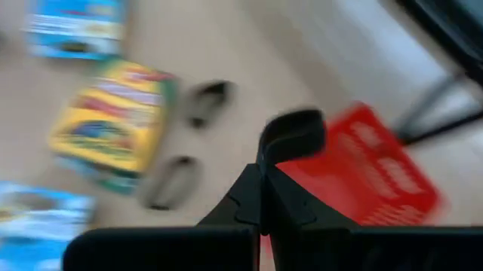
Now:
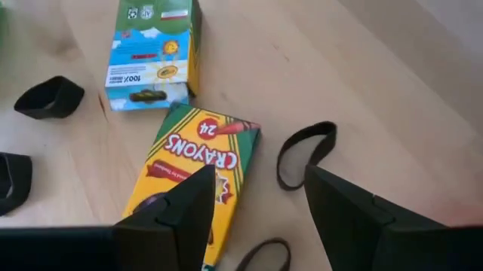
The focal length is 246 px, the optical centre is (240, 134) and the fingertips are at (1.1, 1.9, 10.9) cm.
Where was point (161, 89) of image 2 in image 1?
[89, 42]
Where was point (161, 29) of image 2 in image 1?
out of view
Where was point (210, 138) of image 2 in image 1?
[138, 83]
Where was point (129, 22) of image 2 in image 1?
out of view
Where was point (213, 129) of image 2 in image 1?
[141, 77]
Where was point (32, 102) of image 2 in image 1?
out of view
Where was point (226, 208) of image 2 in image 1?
[152, 133]
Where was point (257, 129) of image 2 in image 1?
[178, 80]
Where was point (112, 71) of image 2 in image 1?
[41, 20]
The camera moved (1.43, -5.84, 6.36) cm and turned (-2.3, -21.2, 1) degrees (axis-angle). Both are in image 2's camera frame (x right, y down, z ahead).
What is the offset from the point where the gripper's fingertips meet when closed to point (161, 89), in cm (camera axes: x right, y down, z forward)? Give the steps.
In image 1: (89, 42)
Lens distortion: small
Without the rotation = (89, 42) rotated by (2.3, 21.2, -1) degrees = (193, 46)
Shift in y = 46 - 89 = -43 px
Pixels from centre = 46 - 134 = -88 px
Depth = (focal length × move down - pixels from centre × move ahead) / shift = (246 × (-5.84) - (-88) × 6.36) / (-43) = (-1436.64 - (-559.68)) / (-43) = -876.96 / (-43) = 20.4 cm
Right of the camera = (x - centre x) × depth / focal length = (161 - 240) × 20.4 / 246 = -6.6 cm
Down from the camera = (y - centre y) × depth / focal length = (89 - 134) × 20.4 / 246 = -3.7 cm
From the fingertips = (right, down, depth) - fingertips = (-6.6, -3.7, 20.4) - (1.1, 1.9, 10.9) = (-7.7, -5.6, 9.5) cm
Would the fingertips close on that exact spot? no
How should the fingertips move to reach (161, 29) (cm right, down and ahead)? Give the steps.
In image 1: out of view, so can't triangulate
Depth ≈ 20.9 cm
Right of the camera = (x - centre x) × depth / focal length = (161 - 240) × 20.9 / 246 = -6.7 cm
Down from the camera = (y - centre y) × depth / focal length = (29 - 134) × 20.9 / 246 = -8.9 cm
From the fingertips = (right, down, depth) - fingertips = (-6.7, -8.9, 20.9) - (1.1, 1.9, 10.9) = (-7.8, -10.8, 10.0) cm
Would the fingertips close on that exact spot? no
